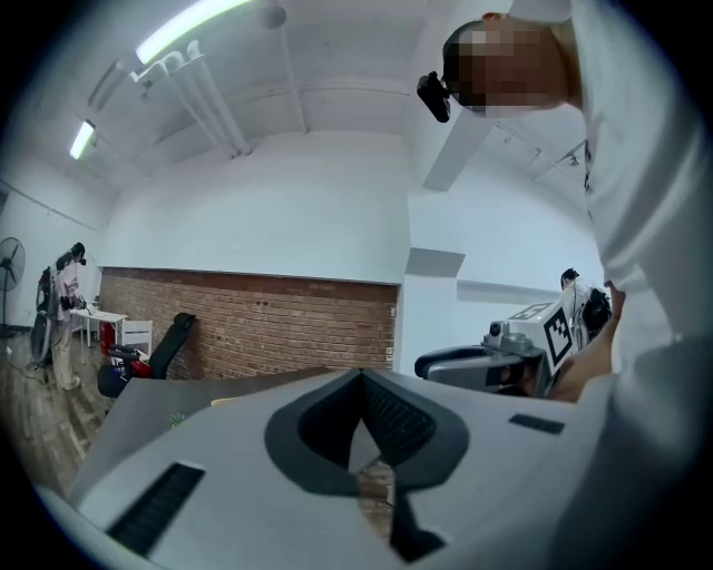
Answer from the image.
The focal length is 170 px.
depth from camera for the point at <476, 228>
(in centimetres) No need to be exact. 125 cm
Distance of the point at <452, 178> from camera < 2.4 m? yes
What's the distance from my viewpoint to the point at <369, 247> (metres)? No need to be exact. 1.23 m
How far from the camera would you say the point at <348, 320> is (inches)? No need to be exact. 50 in
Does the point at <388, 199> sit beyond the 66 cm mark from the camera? yes
